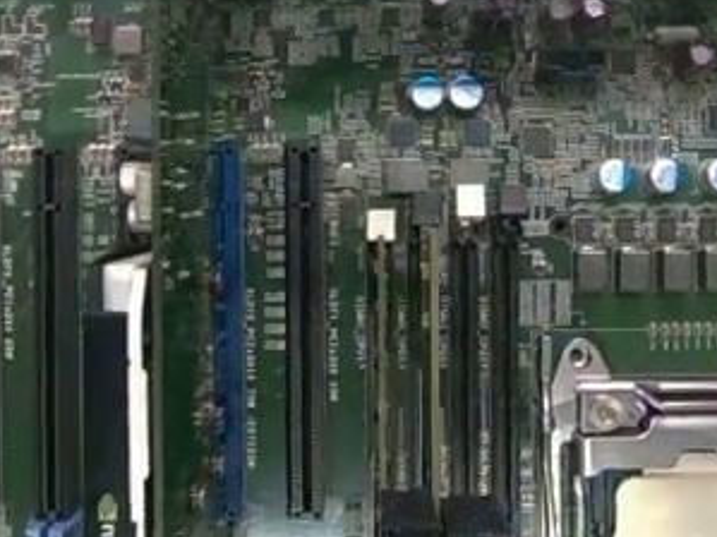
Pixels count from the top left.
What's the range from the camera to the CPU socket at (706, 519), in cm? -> Depth: 23.3 centimeters.
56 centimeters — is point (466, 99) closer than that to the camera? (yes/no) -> yes
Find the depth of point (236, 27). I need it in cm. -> It's 23.4 centimeters away.
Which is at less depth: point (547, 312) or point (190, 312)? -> It looks like point (190, 312) is nearer.
